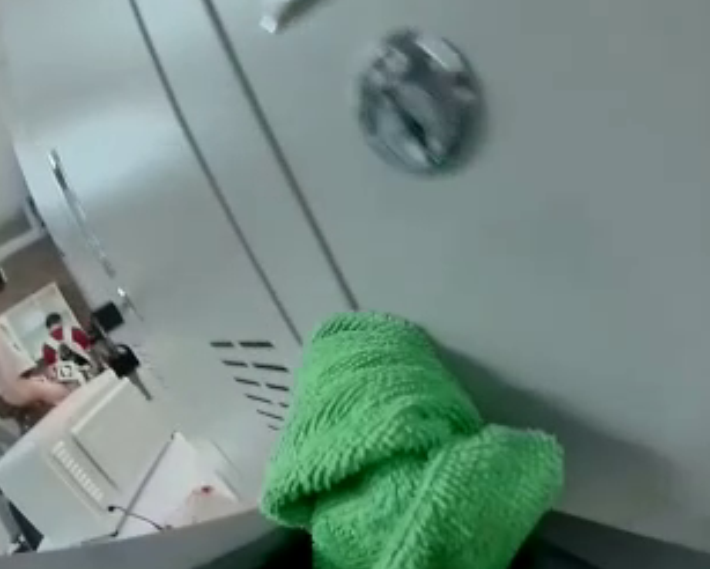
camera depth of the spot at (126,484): 29 in.
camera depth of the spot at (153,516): 26 in.
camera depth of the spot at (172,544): 2 in.
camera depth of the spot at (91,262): 12 in.
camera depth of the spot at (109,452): 29 in.
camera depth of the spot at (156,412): 38 in.
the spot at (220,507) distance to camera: 28 in.
